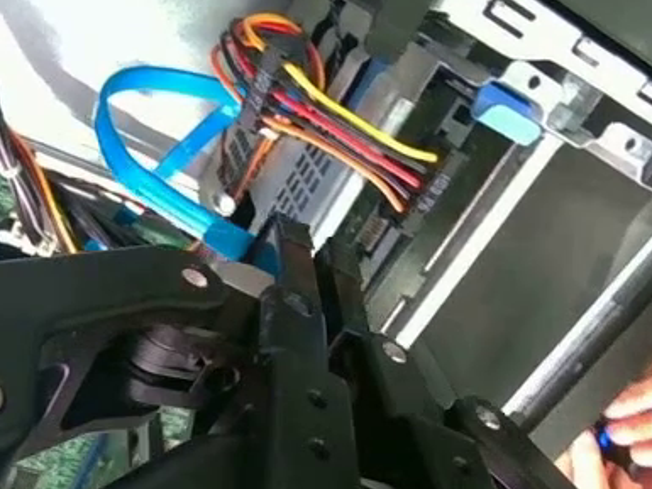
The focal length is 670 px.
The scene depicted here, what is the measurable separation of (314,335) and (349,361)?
0.020 metres

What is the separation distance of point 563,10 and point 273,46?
0.064 m

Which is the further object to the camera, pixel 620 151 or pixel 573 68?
pixel 620 151

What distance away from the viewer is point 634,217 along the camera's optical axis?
21.4 cm

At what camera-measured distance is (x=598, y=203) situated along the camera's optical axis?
0.234 m

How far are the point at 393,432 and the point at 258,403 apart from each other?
27 millimetres

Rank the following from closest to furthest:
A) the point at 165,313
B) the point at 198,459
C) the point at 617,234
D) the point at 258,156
the point at 198,459, the point at 165,313, the point at 617,234, the point at 258,156

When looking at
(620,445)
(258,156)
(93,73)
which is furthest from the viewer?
(620,445)

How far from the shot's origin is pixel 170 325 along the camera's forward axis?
107 millimetres

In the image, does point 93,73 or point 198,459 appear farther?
point 93,73

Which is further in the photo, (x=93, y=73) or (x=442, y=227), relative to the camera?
(x=93, y=73)

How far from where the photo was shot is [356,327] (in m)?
0.136

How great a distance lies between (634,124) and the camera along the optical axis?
0.604 feet

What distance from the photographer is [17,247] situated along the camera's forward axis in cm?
29.3

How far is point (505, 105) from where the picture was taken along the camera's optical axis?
0.169m

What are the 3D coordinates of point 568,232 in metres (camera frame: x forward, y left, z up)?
(0.244, -0.084, 0.004)

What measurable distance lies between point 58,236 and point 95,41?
9.4cm

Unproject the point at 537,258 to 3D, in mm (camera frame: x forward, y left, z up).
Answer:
(254, -77, -5)

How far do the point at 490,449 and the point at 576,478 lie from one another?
39.3cm

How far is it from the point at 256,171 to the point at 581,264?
0.118 metres

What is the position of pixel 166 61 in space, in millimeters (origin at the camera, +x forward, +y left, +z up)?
(303, 72, 82)

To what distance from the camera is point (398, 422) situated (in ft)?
0.349

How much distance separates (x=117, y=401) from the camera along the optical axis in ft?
0.348
